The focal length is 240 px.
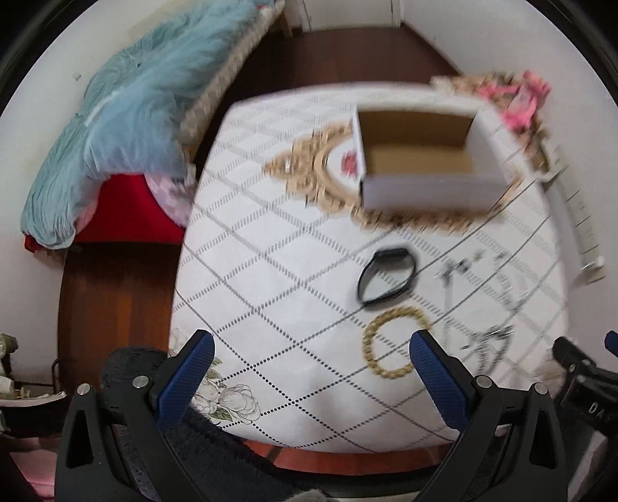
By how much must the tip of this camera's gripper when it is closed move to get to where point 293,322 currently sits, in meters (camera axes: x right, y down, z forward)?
(-0.019, 0.032, 0.125)

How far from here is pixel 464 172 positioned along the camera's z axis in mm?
265

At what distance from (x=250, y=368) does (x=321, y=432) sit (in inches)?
4.31

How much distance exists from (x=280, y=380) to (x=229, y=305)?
10.8 cm

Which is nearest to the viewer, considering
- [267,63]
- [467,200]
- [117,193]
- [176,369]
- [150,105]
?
[176,369]

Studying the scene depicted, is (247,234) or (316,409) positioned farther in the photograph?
(247,234)

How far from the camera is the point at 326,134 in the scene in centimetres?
33.0

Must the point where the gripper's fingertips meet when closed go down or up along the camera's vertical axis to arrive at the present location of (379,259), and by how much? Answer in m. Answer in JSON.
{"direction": "up", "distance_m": 0.038}

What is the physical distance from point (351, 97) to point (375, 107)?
149mm

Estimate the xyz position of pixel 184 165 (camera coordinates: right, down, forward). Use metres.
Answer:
(-0.267, -0.204, 0.420)

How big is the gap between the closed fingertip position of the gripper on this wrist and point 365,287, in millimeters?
136

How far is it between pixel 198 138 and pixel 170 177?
171 millimetres

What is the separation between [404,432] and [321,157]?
368mm

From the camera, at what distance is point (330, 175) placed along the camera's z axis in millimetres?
304

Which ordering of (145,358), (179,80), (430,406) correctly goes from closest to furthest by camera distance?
1. (430,406)
2. (145,358)
3. (179,80)

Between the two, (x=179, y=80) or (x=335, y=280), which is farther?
(x=179, y=80)

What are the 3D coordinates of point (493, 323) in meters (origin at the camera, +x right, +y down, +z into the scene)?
(0.211, 0.071, 0.208)

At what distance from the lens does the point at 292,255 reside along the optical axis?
279mm

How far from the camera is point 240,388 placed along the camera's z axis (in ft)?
0.79

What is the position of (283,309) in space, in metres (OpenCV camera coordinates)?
(-0.030, 0.053, 0.262)

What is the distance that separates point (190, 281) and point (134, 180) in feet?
1.08

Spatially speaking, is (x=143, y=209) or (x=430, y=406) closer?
(x=430, y=406)

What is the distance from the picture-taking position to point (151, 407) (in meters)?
0.06

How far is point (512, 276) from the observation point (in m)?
0.22

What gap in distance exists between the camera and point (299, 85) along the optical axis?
3.479 ft

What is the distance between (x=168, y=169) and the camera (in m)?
0.39

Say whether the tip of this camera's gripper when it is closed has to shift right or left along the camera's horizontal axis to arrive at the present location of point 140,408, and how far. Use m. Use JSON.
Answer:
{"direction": "left", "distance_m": 0.053}
